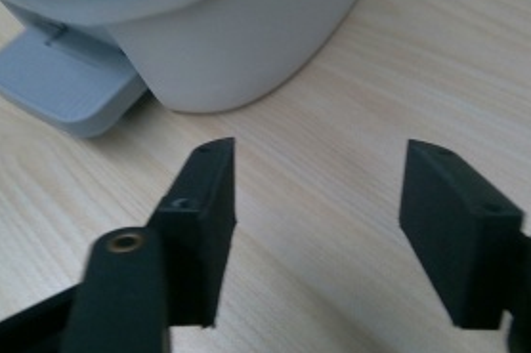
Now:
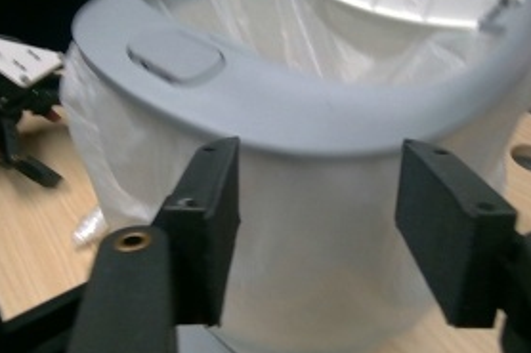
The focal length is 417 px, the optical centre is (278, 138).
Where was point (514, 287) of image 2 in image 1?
on the gripper
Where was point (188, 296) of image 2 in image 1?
on the gripper
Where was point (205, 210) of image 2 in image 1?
on the gripper
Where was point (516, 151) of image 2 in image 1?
out of view
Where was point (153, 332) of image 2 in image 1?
on the gripper
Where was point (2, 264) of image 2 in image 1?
out of view
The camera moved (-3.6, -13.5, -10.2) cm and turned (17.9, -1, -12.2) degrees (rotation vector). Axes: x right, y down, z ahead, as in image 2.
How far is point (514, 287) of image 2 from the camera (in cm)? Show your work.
In image 1: it moves with the camera, so can't triangulate
Depth by eye ≈ 6.8 cm
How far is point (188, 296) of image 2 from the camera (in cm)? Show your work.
In image 1: it moves with the camera, so can't triangulate
Depth by eye ≈ 7.5 cm
